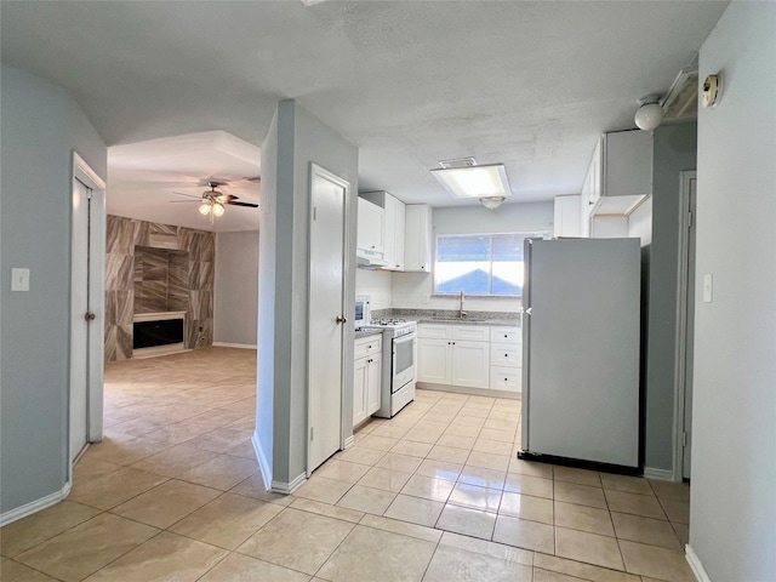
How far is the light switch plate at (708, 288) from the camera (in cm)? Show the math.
Edge pixels: (708, 273), (708, 303)
True size ~ 12.5 cm
Size in the image = 303 - 273 = 30 px
Focal length ~ 410 px
Distance = focal length * true size / size in the image = 410 * 12.5 / 30 = 170.8 cm
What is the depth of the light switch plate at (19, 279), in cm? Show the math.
Edge pixels: (20, 268), (20, 291)
True size ~ 12.6 cm
Size in the image = 291 - 268 = 23 px
Distance = focal length * true size / size in the image = 410 * 12.6 / 23 = 224.6 cm
